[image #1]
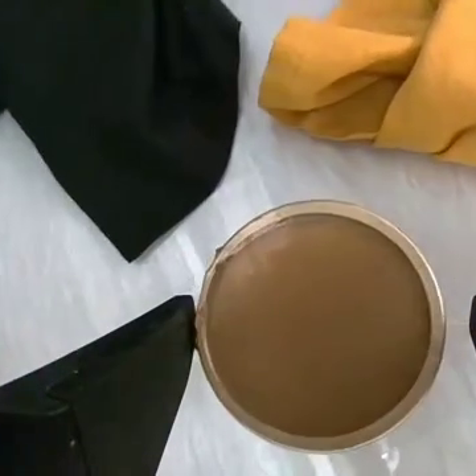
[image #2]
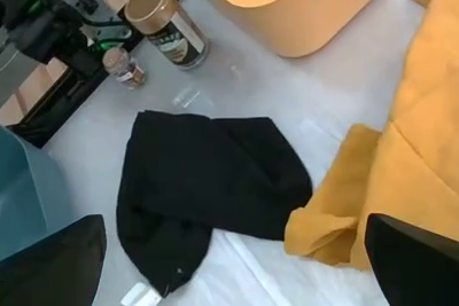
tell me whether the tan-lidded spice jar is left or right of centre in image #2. left
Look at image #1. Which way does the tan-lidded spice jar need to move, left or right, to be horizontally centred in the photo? left
